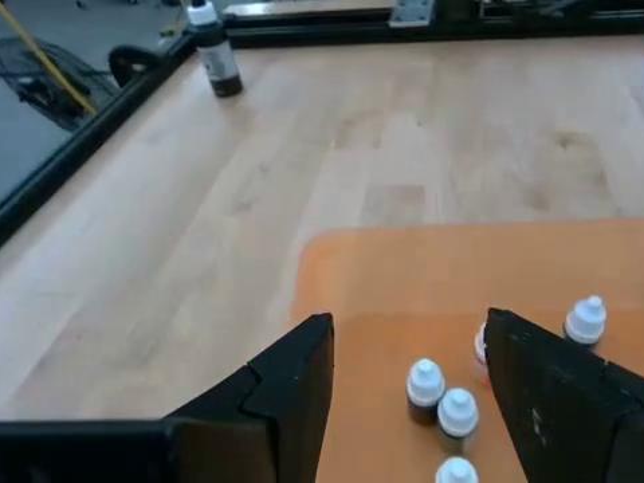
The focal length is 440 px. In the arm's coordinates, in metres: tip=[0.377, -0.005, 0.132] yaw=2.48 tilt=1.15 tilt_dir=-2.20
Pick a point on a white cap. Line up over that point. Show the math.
White cap: at (586, 317)
Where the gripper would land: below the picture
Error right in the picture ≈ 0.091 m
Error up in the picture ≈ 0.063 m
Picture right, in the arm's axes = (cos(yaw), sin(yaw)) = (cos(2.48), sin(2.48)) = (-0.789, 0.614)
Picture up, in the arm's axes = (-sin(yaw), cos(yaw)) = (-0.614, -0.789)
Move = error right · picture right + error up · picture up = 0.091 · (-0.789, 0.614) + 0.063 · (-0.614, -0.789) = (-0.110, 0.006) m
Goal = tip + move = (0.377, -0.005) + (-0.110, 0.006) = (0.267, 0.001) m
Distance to move = √((-0.110)² + 0.006²) = 0.110 m
Lined up before moving (within 0.02 m)? 0.110 ≥ 0.02, so no
